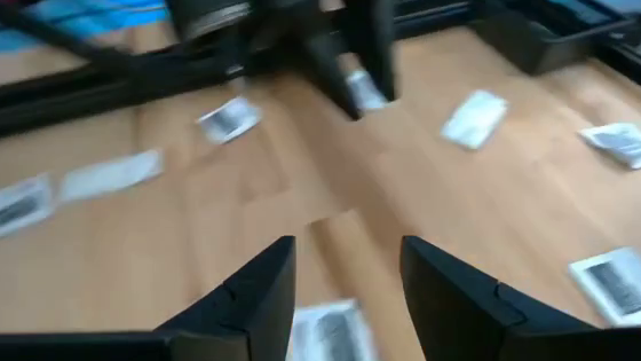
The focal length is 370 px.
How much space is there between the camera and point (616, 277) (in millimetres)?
268

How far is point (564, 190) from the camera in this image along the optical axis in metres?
0.321

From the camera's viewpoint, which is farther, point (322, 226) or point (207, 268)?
point (322, 226)

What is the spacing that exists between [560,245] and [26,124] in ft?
1.686

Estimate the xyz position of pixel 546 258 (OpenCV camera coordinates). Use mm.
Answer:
(172, 59, 280)

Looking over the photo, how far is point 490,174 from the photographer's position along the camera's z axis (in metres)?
0.335

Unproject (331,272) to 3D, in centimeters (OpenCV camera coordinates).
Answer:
(0.8, 6.9, 27.8)

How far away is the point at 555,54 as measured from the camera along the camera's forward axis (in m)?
0.407

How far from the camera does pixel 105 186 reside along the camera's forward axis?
0.335 metres

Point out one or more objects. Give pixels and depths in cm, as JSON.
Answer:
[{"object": "printed packet", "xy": [333, 342], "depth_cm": 24.6}]

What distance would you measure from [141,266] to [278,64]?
0.267 meters

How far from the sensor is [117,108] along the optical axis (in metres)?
0.400

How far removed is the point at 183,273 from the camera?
0.280m

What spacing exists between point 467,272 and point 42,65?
1.823 feet

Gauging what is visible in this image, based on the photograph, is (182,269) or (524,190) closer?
(182,269)

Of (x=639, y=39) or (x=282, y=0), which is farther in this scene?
(x=639, y=39)

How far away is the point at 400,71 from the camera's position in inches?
17.16

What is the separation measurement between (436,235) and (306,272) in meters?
0.108
